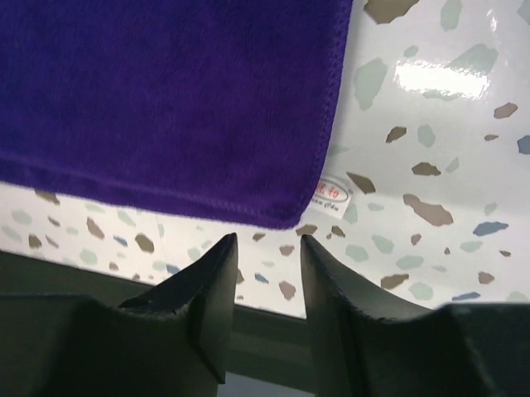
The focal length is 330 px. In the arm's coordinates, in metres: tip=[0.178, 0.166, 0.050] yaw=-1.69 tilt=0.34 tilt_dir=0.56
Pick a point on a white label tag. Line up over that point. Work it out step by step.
White label tag: pixel (332, 196)
Going straight down, the gripper lands at: (282, 202)
Offset right in the image ≈ 0.026 m
Offset up in the image ≈ -0.001 m
Image right, in the arm's axes = (cos(yaw), sin(yaw)) = (cos(-1.69), sin(-1.69)) = (-0.119, -0.993)
Image up, in the arm's axes = (-sin(yaw), cos(yaw)) = (0.993, -0.119)
Move = offset right × image right + offset up × image up = 0.026 × (-0.119, -0.993) + (-0.001) × (0.993, -0.119) = (-0.004, -0.026) m
Goal = tip + move = (0.178, 0.166) + (-0.004, -0.026) = (0.174, 0.140) m
Length of the move = √((-0.004)² + (-0.026)²) = 0.026 m
Lined up before moving (within 0.02 m)? 0.026 ≥ 0.02, so no
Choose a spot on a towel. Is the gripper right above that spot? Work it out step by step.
Towel: pixel (190, 107)
Going straight down, the gripper lands at: (282, 202)
Offset right in the image ≈ -0.047 m
Offset up in the image ≈ 0.047 m
Image right, in the arm's axes = (cos(yaw), sin(yaw)) = (cos(-1.69), sin(-1.69)) = (-0.119, -0.993)
Image up, in the arm's axes = (-sin(yaw), cos(yaw)) = (0.993, -0.119)
Move = offset right × image right + offset up × image up = -0.047 × (-0.119, -0.993) + 0.047 × (0.993, -0.119) = (0.052, 0.041) m
Goal = tip + move = (0.178, 0.166) + (0.052, 0.041) = (0.230, 0.207) m
Length of the move = √(0.052² + 0.041²) = 0.066 m
Lined up (within 0.02 m)? 0.066 ≥ 0.02, so no
